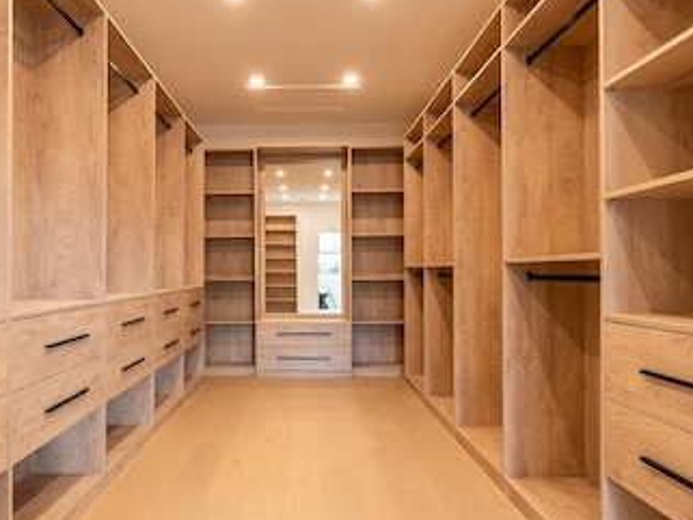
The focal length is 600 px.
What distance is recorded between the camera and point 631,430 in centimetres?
178

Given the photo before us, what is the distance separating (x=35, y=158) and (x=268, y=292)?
3270mm

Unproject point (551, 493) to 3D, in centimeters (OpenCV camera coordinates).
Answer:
(82, 96, 258)

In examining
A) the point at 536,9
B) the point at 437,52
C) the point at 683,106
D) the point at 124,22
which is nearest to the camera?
the point at 683,106

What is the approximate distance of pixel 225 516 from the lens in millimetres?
2324

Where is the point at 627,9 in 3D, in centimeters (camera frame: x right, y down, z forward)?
(82, -75, 191)

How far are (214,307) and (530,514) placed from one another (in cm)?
403

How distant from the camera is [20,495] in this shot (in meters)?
2.31

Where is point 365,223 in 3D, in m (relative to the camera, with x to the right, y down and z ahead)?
(0.16, -0.36, 5.96)

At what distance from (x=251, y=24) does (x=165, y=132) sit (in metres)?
1.17

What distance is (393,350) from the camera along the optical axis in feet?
19.5

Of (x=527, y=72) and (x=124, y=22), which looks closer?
(x=527, y=72)

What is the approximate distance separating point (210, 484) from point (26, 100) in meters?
1.91

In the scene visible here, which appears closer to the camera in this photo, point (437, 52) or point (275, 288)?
point (437, 52)

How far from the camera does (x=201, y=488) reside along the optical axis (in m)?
2.63

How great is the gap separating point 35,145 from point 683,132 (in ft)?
8.14

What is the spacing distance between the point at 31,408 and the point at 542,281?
2.17 metres

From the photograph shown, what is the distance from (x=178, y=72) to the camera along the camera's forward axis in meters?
4.58

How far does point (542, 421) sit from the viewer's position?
2.80 meters

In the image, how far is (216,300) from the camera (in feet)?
19.3

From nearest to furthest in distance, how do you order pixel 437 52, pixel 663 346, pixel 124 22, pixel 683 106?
1. pixel 663 346
2. pixel 683 106
3. pixel 124 22
4. pixel 437 52

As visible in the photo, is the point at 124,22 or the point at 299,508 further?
the point at 124,22

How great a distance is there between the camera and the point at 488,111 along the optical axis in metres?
3.63
